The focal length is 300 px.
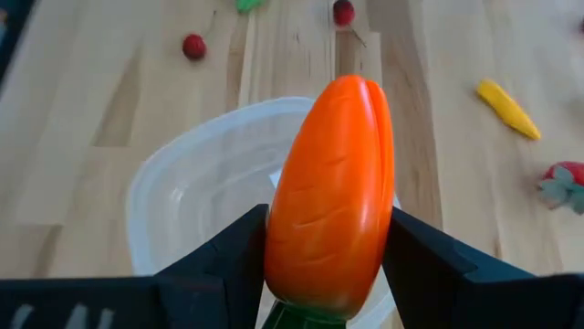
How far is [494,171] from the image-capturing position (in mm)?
249

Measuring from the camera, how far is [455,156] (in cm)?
25.3

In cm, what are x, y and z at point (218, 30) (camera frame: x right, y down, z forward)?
(-7.9, -13.6, 29.7)

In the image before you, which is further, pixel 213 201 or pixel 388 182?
pixel 213 201

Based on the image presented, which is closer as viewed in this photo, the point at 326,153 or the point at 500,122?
the point at 326,153

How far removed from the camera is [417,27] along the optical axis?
0.29 m

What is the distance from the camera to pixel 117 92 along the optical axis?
27.7 centimetres

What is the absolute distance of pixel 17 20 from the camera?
11.99 inches

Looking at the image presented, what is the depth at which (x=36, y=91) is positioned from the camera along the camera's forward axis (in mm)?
279

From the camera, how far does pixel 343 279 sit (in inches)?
3.17

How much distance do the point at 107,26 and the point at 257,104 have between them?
18.7cm

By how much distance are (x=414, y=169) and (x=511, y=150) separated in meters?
0.09

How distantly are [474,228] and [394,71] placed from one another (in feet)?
0.50

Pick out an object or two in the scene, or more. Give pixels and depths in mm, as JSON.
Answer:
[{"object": "orange carrot", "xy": [333, 197], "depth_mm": 83}]

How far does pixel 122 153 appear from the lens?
259 millimetres

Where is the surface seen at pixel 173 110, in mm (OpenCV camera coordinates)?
(-112, -51, 270)

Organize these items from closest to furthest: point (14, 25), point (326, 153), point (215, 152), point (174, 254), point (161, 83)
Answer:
point (326, 153) → point (174, 254) → point (215, 152) → point (161, 83) → point (14, 25)

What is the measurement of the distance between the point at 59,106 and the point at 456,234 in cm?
36.8
